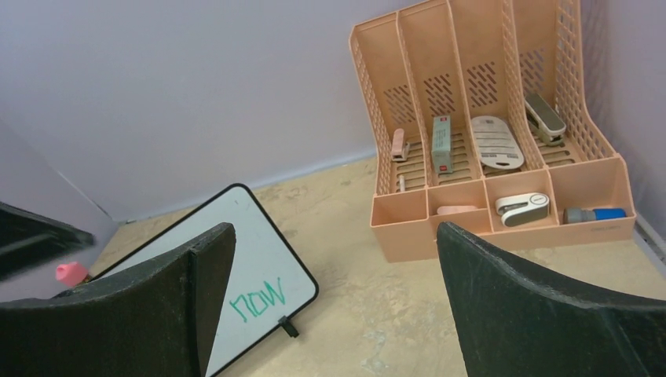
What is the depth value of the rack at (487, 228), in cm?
I'd say 47.8 cm.
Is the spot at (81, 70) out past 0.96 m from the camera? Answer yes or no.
No.
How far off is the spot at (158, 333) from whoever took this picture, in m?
The depth is 0.086 m.
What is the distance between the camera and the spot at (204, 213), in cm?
It's roughly 48.4 cm from the lens.
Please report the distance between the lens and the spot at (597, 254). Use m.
It's roughly 0.432 m from the lens.
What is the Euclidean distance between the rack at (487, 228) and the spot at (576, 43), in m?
About 0.293 m apart.
